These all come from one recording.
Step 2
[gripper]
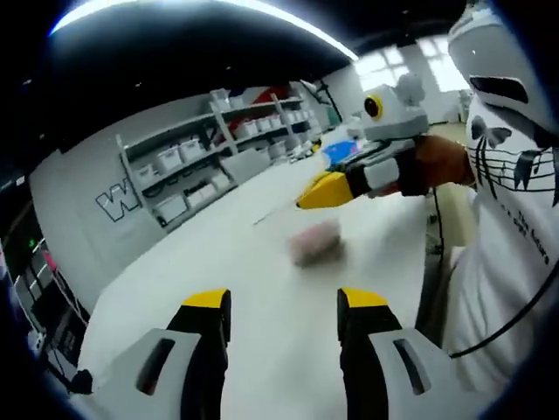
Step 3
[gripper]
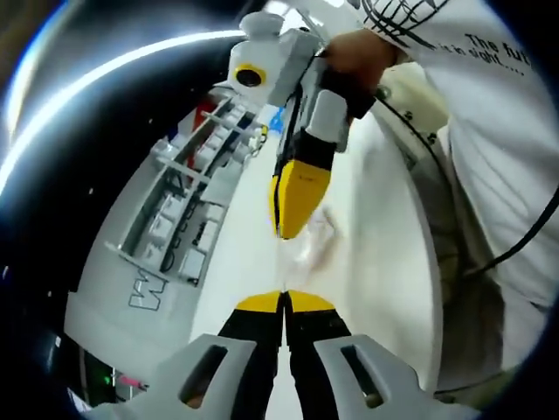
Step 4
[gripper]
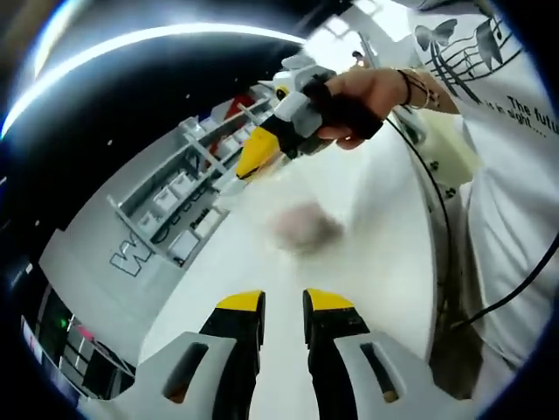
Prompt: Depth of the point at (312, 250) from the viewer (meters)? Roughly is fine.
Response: The camera is 0.21m from the point at (312, 250).

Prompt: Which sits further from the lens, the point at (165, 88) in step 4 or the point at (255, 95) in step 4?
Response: The point at (255, 95) in step 4 sits farther back.

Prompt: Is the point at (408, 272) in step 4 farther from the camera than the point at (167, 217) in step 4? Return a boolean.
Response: false

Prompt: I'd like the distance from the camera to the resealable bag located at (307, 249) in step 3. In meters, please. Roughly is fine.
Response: I'd say 0.20m.

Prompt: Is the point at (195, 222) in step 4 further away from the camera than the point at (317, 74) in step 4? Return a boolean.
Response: true

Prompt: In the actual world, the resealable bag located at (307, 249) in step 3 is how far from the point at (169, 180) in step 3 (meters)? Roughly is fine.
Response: They're about 3.25m apart.

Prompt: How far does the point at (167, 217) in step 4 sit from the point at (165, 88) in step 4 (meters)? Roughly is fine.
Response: Looks like 2.05m.

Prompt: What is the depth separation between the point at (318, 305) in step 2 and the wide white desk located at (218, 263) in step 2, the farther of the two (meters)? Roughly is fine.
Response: 0.18m behind.

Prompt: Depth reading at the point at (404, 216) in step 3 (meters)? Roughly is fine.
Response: It's roughly 0.11m from the lens.

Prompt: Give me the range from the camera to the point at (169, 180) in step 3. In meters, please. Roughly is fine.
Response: Roughly 2.72m from the viewpoint.

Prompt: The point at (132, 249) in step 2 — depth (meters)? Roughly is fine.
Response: Looks like 1.00m.

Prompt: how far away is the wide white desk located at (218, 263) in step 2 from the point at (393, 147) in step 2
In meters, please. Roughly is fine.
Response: Estimated: 0.35m.

